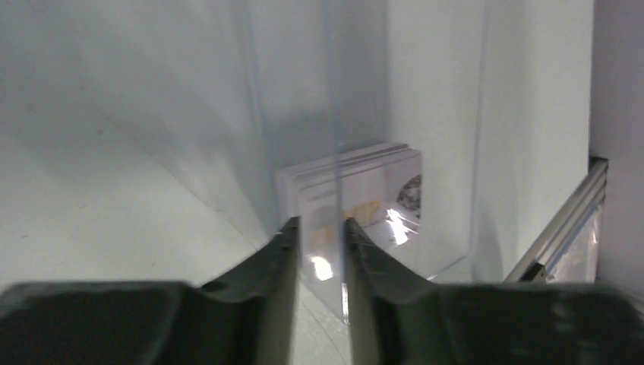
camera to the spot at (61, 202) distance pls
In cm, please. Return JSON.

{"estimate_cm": 12.7}

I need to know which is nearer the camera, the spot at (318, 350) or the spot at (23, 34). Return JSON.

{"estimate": "spot at (23, 34)"}

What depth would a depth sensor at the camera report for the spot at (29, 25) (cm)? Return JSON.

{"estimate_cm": 11.1}

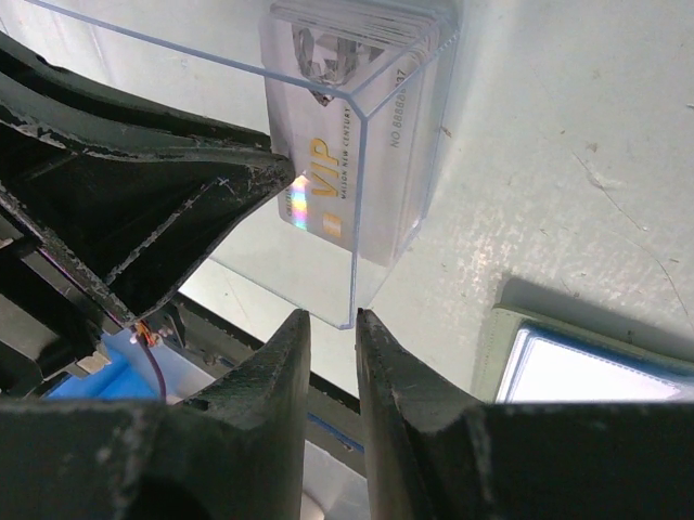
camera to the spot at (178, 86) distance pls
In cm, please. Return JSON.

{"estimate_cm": 23.2}

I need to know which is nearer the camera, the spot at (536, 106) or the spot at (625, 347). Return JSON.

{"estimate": "spot at (536, 106)"}

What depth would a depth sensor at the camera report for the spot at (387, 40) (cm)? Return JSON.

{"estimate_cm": 12.9}

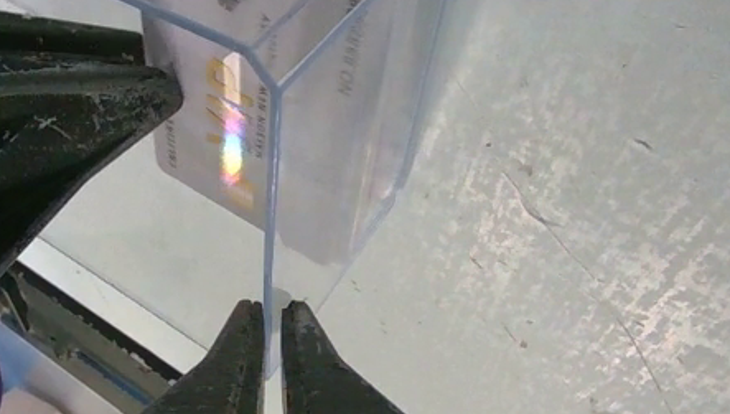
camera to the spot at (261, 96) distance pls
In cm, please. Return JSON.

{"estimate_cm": 14.2}

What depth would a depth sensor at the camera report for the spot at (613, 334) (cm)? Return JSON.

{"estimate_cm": 18.4}

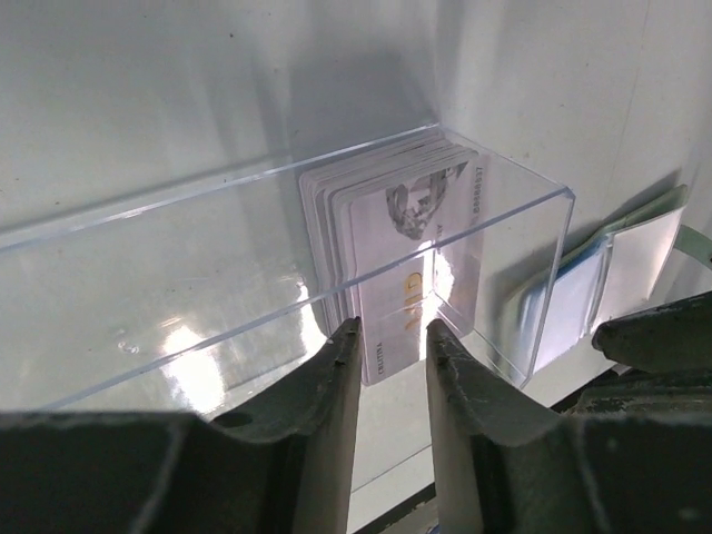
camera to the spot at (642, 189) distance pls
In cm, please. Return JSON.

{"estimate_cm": 28.0}

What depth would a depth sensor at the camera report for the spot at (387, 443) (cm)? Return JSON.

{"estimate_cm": 28.6}

